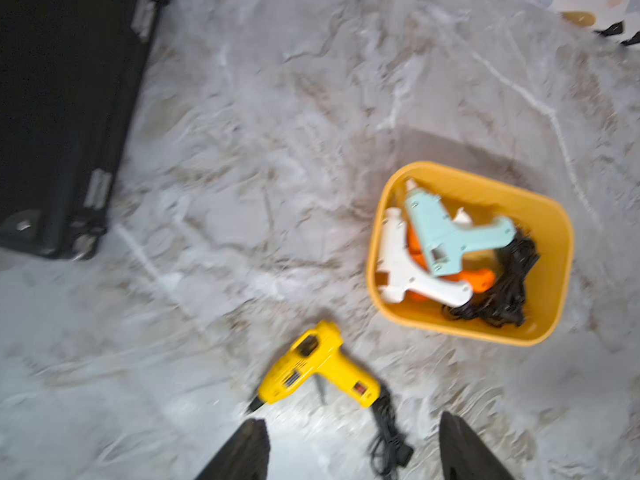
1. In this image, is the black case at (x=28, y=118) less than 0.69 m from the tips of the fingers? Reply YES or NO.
YES
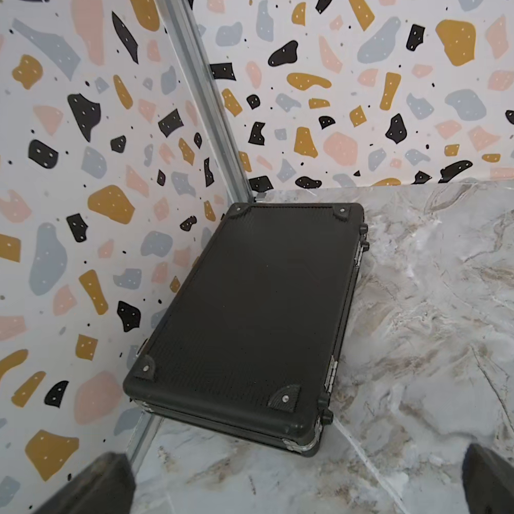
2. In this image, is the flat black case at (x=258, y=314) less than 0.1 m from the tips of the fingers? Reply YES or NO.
NO
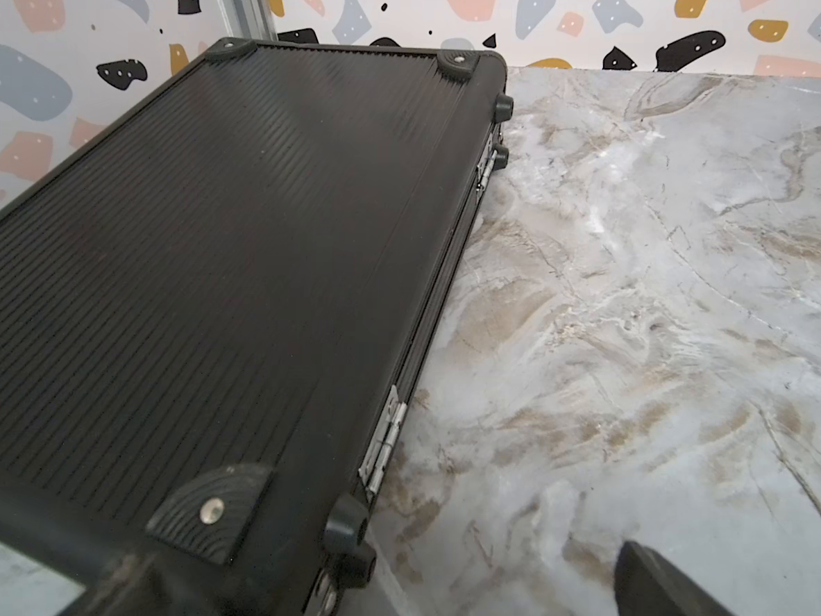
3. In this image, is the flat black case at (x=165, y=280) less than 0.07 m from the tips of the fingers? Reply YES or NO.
NO
